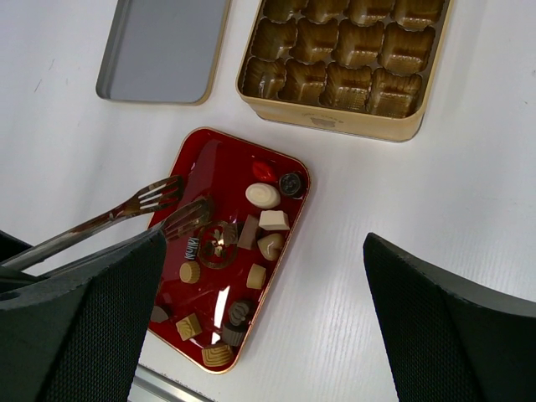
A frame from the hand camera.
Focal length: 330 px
<question>What's the lateral misalignment of the red tray near (214, 161) relative to the jaws?</question>
<answer>Lining my fingers up with the red tray near (214, 161) takes a sideways move of 2.5 inches to the left.</answer>
<question>Are my finger tips less than 19 inches off from the chocolate near (233, 334)?</question>
<answer>yes</answer>
<question>Is the gold tin near (360, 79) less than 6 inches from where the fingers end?</question>
<answer>no</answer>
<question>Along the approach axis only, how far from the fingertips to the red tray near (214, 161)?</question>
<answer>In the gripper's forward direction, the gap from the tips to the red tray near (214, 161) measures 8.0 inches.</answer>
